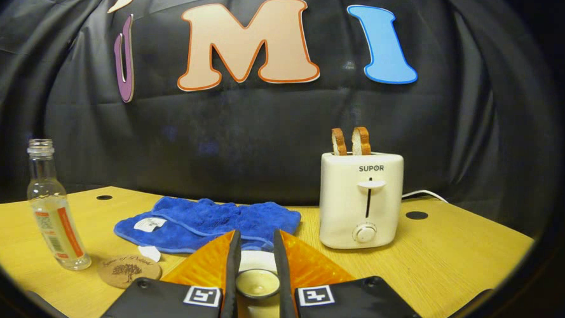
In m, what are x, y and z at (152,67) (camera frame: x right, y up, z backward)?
(-0.393, 0.318, -0.465)

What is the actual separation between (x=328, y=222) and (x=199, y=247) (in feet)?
0.674

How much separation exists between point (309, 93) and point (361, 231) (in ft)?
1.233

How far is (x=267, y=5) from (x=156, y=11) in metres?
0.422

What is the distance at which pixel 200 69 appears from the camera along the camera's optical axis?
0.456 m

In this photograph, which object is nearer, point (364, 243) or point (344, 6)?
point (364, 243)

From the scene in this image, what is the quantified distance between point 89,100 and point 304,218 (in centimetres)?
94.5

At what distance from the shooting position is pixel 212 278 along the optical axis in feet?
0.256

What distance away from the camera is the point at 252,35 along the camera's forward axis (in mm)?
440

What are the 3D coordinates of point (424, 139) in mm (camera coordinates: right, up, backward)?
(399, 52, -460)

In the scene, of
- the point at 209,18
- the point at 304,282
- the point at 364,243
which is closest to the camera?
the point at 304,282

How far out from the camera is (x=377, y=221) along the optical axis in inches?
10.63

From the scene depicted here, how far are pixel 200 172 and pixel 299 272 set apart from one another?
51.9cm

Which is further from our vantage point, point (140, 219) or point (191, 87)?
point (191, 87)

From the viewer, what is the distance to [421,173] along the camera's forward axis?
1.576ft

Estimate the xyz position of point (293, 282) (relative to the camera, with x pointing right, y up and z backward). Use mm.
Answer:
(7, -66, -80)

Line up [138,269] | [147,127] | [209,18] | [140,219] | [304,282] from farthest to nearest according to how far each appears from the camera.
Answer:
1. [147,127]
2. [209,18]
3. [140,219]
4. [138,269]
5. [304,282]

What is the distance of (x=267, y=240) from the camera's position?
0.281m

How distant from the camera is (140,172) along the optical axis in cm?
55.9

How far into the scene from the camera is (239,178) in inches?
21.45

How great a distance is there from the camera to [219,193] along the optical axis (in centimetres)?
56.3

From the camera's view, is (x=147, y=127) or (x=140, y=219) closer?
(x=140, y=219)

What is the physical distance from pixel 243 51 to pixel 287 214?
0.462 meters
